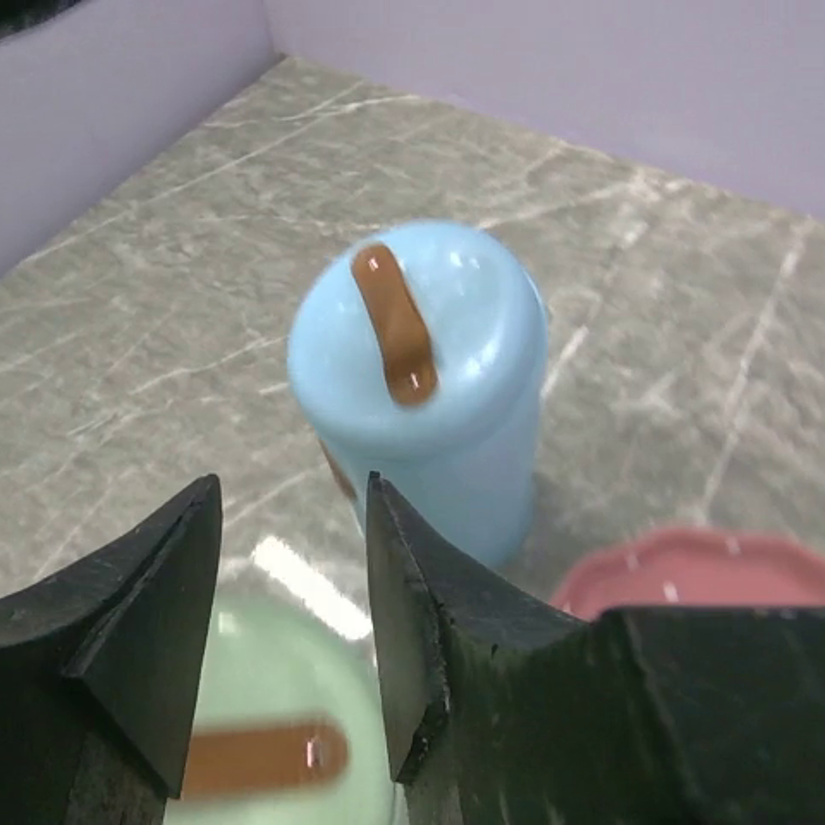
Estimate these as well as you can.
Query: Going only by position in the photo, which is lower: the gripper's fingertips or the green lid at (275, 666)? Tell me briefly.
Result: In the photo, the green lid at (275, 666) appears lower than the gripper's fingertips.
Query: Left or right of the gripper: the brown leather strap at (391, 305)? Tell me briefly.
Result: Easy: right.
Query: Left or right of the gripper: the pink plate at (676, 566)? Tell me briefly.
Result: Easy: right.
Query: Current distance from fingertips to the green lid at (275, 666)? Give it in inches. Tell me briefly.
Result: It measures 3 inches.
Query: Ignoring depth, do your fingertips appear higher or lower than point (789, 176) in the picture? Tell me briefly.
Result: The fingertips are lower in the picture.
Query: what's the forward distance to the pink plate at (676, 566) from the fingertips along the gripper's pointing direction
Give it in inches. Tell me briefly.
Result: The pink plate at (676, 566) is 3 inches ahead.
